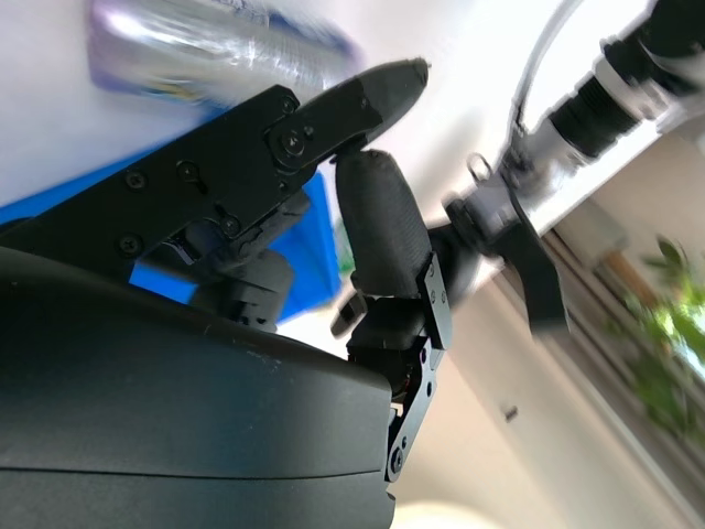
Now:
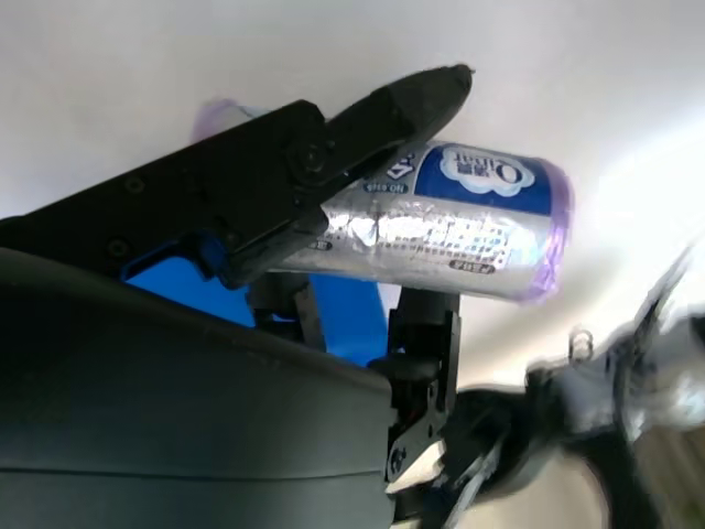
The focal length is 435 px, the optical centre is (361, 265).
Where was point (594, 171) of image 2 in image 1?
[448, 18]
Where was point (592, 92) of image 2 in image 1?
out of view
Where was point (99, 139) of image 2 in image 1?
[15, 70]
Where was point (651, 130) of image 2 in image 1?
out of view
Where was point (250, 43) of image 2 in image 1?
out of view
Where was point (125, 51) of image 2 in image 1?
out of view
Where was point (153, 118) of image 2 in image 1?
[62, 38]
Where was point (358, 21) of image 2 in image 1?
out of view
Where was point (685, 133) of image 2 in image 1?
out of view
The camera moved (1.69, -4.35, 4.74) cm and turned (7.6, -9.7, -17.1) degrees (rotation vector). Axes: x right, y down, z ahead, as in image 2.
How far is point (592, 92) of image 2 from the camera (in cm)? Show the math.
In image 1: out of view, so can't triangulate
Depth ≈ 20.0 cm
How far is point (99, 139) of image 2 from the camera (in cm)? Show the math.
In image 1: (15, 70)
Lens distortion: small
Without the rotation = (15, 70) rotated by (-7.6, 9.7, 17.1) degrees = (187, 82)
Shift in x = 187 - 99 = 88 px
Pixels from centre = 187 - 361 = -174 px
Depth = (focal length × move right - pixels from centre × move ahead) / shift = (435 × 1.69 - (-174) × 4.74) / 88 = (735.15 - (-824.76)) / 88 = 1559.91 / 88 = 17.7 cm
